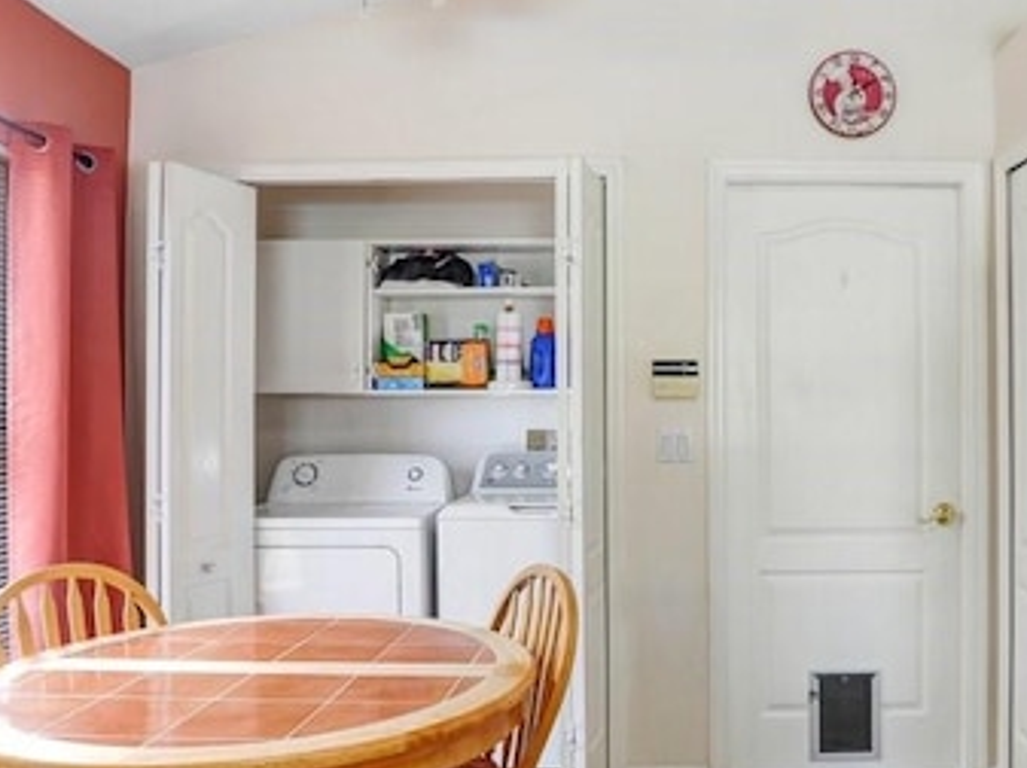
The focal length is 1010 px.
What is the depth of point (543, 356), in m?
3.609
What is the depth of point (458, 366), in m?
3.654
